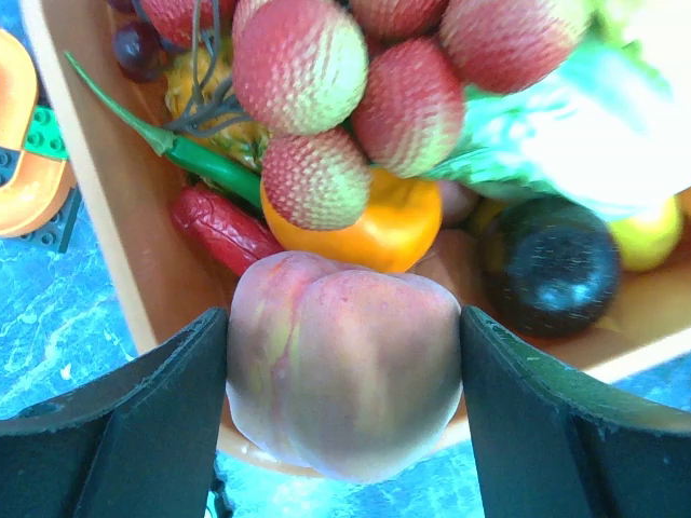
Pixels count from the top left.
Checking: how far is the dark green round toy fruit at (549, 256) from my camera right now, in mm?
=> About 194 mm
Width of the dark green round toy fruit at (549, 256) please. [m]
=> About 0.058 m
